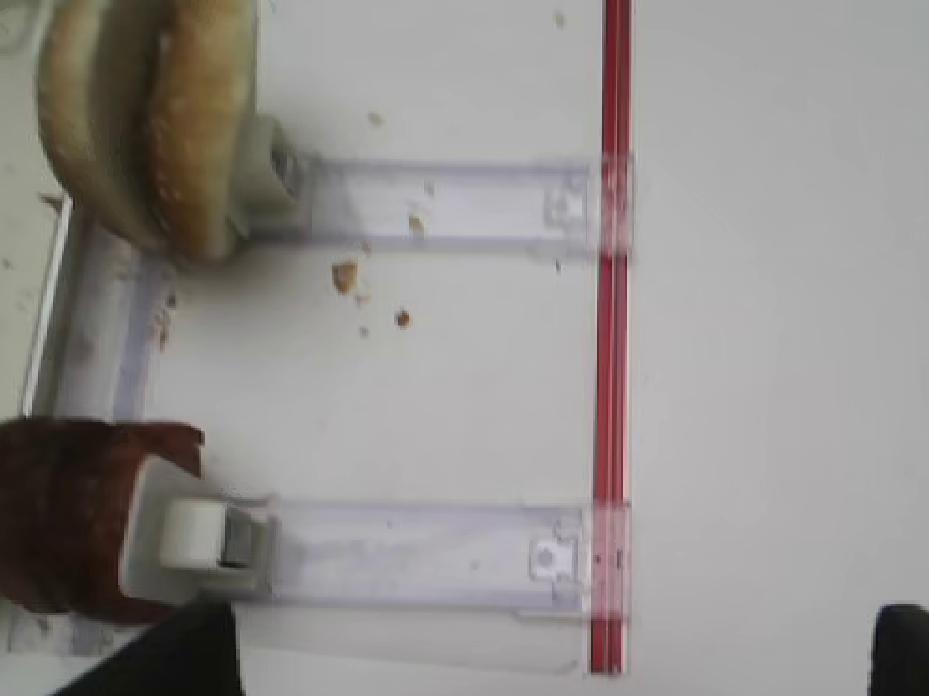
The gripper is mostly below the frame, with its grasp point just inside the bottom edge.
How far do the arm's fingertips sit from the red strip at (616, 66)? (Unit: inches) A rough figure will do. 11 in
